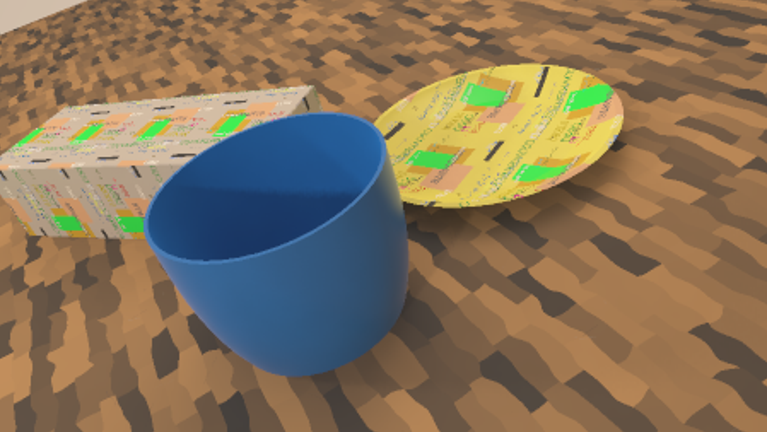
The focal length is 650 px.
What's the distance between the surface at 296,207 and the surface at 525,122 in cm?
17.4

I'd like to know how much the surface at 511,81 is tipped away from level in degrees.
27

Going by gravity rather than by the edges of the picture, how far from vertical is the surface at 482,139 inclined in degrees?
90

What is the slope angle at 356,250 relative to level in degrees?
89

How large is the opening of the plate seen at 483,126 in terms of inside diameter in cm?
16.7

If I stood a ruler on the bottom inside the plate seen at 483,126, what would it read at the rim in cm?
1.3

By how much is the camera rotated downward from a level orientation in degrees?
35

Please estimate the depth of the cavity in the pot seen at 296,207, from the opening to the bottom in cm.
8.5

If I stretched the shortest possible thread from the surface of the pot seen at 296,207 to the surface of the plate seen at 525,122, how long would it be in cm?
2.3

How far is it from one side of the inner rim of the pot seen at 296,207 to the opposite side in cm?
11.7

